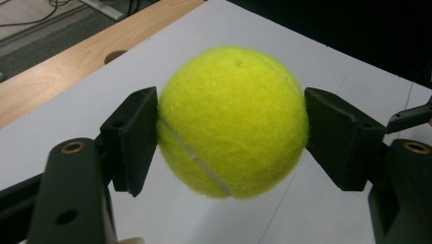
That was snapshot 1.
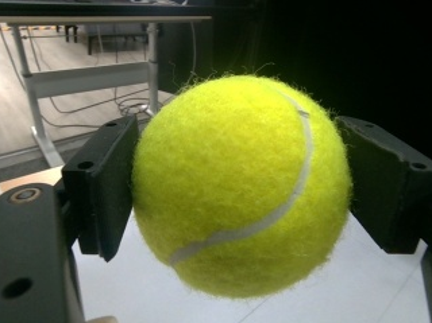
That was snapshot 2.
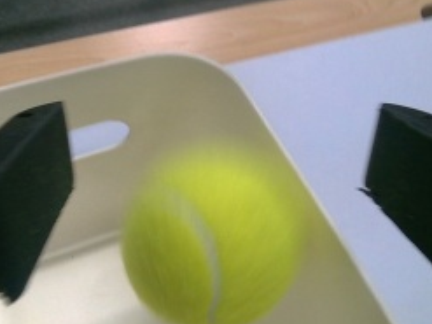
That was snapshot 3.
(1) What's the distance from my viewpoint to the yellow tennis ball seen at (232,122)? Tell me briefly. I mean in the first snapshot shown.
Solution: About 66 mm from the camera.
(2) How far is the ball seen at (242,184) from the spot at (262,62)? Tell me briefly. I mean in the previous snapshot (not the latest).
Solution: Roughly 1669 mm in a straight line.
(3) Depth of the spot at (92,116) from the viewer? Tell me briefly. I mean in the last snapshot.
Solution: It's 182 mm away.
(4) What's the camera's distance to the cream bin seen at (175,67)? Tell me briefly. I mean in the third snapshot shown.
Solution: Around 174 mm.
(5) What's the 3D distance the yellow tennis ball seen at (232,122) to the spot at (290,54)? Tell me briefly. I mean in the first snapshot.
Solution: Roughly 357 mm in a straight line.
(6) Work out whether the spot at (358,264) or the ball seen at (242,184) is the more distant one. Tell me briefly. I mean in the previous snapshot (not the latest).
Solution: My answer is the spot at (358,264).
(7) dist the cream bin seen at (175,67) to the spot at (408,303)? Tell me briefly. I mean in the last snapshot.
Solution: About 227 mm.
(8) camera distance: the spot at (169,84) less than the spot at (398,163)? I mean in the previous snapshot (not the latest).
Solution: no
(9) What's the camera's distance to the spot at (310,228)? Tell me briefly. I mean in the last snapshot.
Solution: That's 142 mm.
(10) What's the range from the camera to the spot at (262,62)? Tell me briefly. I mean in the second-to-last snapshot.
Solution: Somewhere near 1613 mm.
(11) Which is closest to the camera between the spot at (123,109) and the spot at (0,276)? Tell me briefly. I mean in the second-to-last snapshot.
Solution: The spot at (0,276) is nearer the lens.
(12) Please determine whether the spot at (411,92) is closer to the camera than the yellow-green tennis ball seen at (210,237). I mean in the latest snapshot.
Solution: no
